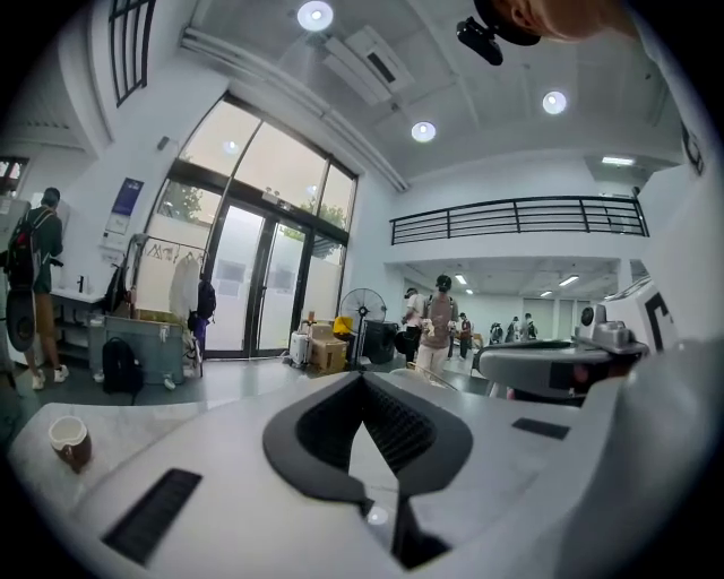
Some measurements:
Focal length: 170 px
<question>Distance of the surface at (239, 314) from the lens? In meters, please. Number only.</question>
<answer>2.30</answer>
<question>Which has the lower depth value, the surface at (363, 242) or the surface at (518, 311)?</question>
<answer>surface at (363, 242)</answer>
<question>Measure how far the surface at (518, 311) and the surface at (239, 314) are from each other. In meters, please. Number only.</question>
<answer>8.41</answer>
